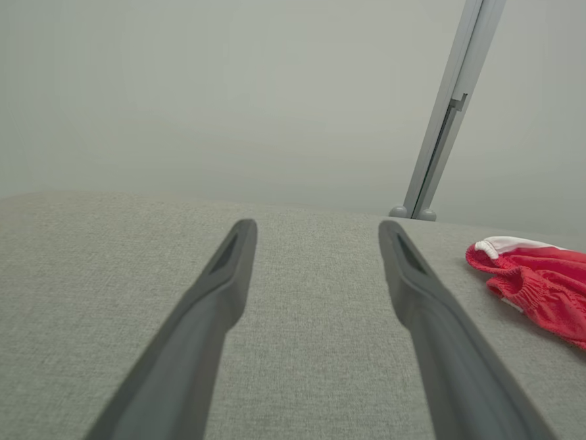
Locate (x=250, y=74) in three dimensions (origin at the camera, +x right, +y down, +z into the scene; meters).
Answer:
(-0.080, -0.275, 0.611)

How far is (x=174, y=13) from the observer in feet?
1.87

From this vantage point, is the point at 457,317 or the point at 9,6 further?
the point at 9,6

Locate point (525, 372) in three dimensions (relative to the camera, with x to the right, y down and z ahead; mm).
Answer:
(169, 112, 220)

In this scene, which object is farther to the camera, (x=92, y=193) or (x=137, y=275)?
(x=92, y=193)

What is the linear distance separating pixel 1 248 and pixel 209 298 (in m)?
0.34

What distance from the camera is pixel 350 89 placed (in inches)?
23.86

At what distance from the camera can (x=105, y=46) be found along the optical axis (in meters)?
0.61

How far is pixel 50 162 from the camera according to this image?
29.30 inches

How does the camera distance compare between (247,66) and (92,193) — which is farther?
(247,66)

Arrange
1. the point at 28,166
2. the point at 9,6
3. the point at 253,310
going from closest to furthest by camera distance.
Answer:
the point at 253,310 → the point at 9,6 → the point at 28,166

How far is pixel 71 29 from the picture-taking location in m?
0.60

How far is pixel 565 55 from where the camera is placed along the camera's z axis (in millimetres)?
534

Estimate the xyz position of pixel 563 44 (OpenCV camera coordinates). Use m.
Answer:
(0.502, -0.326, 0.525)

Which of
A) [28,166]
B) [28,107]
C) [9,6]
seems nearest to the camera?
[9,6]

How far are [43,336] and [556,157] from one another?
34.16 inches

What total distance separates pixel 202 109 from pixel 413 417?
0.62 metres

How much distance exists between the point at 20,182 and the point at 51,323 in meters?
0.72

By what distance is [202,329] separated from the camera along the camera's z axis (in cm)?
7.1

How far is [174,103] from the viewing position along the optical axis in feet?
2.14

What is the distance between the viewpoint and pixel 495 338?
24.5 cm

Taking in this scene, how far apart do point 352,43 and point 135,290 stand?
0.53m

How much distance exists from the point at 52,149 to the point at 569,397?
0.92 meters
